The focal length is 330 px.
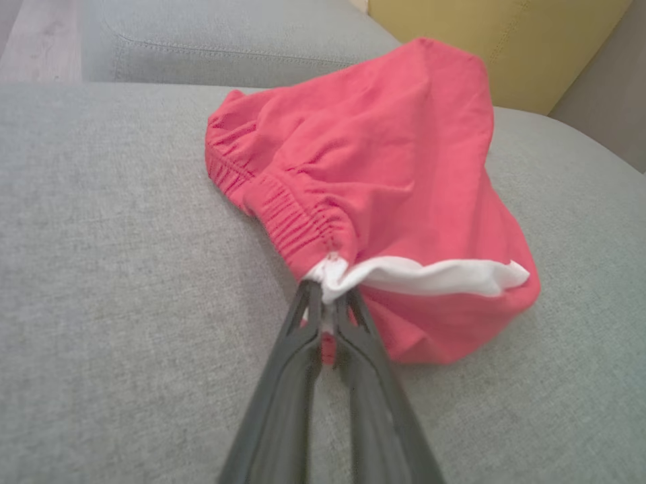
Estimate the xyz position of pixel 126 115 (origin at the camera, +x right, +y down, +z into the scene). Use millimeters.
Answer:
(-128, -82, 216)

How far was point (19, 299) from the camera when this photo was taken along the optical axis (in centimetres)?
11.7

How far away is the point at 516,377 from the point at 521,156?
0.253 metres

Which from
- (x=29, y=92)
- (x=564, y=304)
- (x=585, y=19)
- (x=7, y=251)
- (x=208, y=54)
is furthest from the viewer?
(x=585, y=19)

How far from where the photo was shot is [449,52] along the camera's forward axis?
0.207 m

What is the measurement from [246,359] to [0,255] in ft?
0.349

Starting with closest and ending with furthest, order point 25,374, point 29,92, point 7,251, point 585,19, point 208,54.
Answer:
point 25,374 → point 7,251 → point 29,92 → point 208,54 → point 585,19

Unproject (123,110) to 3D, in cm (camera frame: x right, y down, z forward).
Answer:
(-13.3, -8.8, 22.1)

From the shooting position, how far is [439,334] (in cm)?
12.0

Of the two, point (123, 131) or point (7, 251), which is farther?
point (123, 131)

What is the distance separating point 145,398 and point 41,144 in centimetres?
15.7

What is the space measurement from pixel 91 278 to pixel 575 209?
34.3 centimetres

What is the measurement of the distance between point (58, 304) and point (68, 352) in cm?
2.1

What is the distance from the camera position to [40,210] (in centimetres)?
14.5

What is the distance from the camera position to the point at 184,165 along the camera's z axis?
189 millimetres

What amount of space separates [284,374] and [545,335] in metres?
0.165

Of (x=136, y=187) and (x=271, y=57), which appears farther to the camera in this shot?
(x=271, y=57)

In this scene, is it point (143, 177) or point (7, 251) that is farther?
point (143, 177)

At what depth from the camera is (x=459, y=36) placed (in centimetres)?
61.1

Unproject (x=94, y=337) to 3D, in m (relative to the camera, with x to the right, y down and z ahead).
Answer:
(-0.081, 0.034, 0.114)

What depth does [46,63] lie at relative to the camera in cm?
91.5

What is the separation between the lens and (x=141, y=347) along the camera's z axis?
0.116 metres

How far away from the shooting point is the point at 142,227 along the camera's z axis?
151 mm
